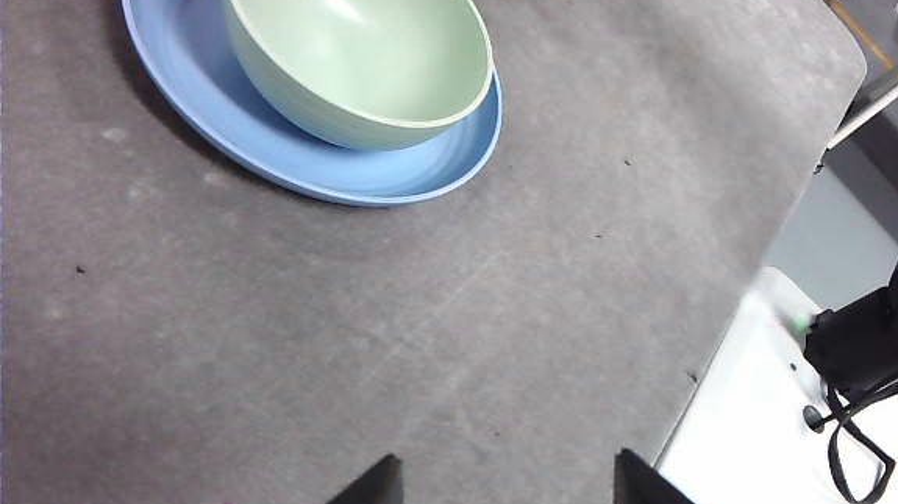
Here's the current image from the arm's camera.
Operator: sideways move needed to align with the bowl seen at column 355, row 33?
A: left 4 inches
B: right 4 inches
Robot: A
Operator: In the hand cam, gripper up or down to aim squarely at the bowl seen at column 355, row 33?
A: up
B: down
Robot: A
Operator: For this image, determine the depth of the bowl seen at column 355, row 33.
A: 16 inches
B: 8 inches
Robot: A
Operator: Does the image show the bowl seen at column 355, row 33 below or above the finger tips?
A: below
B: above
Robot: B
